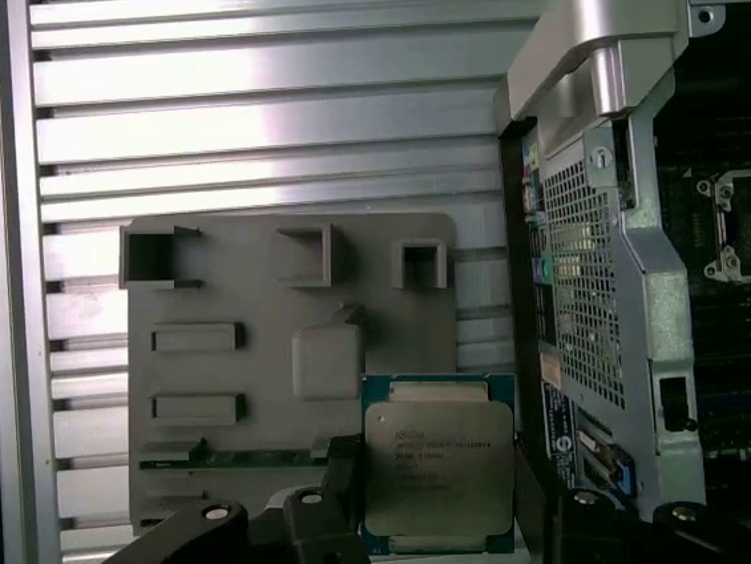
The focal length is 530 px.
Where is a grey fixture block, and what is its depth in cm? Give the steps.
Position in the image: (237, 299)
Edges: (128, 375), (456, 361)
Size in the image = sqrt((456 - 128)^2 + (375 - 361)^2) = 328 px
Physical size ≈ 21.9 cm
Depth = focal length * physical size / size in the image = 530 * 21.9 / 328 = 35.4 cm
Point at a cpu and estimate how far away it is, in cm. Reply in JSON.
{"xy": [437, 464], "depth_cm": 15.0}
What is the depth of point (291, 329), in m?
0.352
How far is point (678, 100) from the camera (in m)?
0.348
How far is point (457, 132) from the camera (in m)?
0.365
